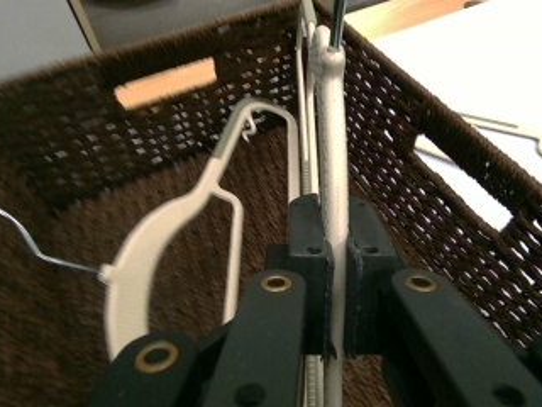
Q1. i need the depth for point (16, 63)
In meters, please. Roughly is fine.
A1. 1.20 m

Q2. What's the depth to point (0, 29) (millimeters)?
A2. 1117 mm

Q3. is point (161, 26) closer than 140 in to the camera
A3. Yes

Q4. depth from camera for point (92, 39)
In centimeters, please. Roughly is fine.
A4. 129 cm

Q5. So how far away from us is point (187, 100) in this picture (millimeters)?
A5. 308 mm

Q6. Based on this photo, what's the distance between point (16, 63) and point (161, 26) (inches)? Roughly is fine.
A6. 24 in

